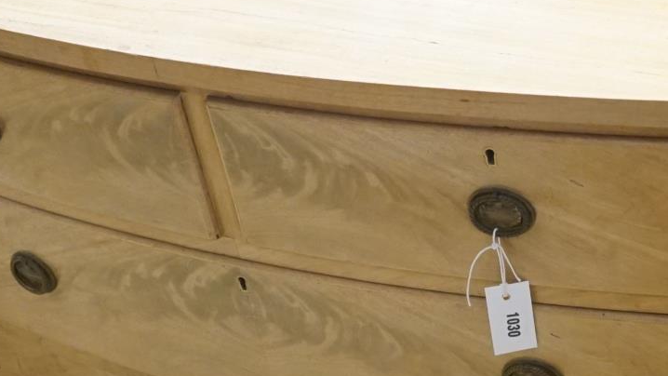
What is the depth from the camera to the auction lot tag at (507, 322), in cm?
131.3
